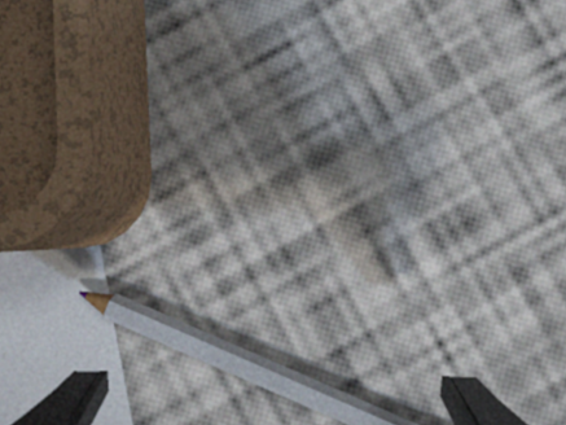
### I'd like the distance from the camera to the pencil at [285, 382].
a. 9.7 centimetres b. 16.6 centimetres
b. 16.6 centimetres

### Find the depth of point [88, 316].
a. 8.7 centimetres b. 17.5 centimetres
b. 17.5 centimetres

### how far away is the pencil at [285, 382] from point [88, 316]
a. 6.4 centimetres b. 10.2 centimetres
a. 6.4 centimetres

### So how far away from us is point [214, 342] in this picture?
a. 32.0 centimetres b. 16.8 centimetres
b. 16.8 centimetres

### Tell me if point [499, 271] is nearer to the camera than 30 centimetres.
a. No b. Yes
b. Yes

